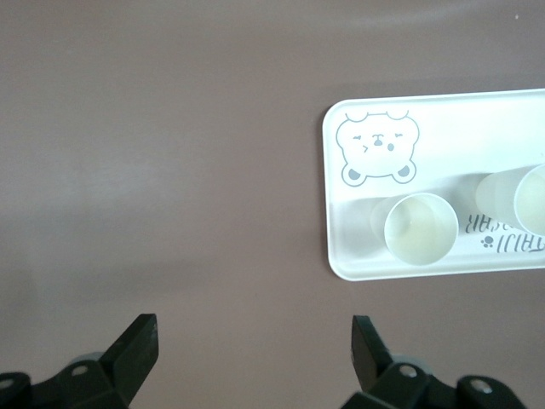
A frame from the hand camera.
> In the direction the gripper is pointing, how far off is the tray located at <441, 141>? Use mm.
~254 millimetres
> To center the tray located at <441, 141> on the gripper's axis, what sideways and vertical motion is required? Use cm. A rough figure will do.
Right by 22 centimetres, up by 12 centimetres
